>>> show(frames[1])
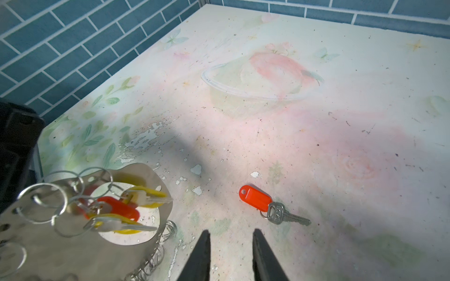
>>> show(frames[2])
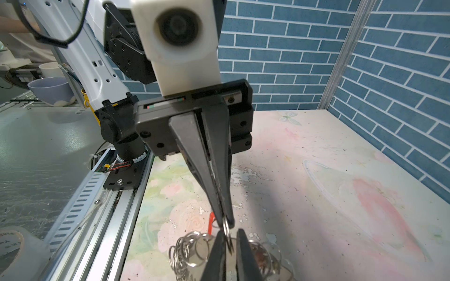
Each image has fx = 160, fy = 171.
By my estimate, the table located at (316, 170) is 0.434 m from the camera.
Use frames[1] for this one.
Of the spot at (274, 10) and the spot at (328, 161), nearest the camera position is the spot at (328, 161).
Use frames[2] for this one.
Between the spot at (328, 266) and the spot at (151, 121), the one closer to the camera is the spot at (151, 121).
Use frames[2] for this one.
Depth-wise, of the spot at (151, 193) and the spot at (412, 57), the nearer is the spot at (151, 193).
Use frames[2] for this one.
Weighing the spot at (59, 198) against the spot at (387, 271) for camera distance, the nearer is the spot at (387, 271).
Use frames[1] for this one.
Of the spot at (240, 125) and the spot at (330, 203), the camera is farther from the spot at (240, 125).
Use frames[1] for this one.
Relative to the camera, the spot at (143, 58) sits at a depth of 0.527 m.
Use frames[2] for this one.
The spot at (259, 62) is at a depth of 0.628 m.
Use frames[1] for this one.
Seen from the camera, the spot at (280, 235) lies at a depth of 0.201 m.
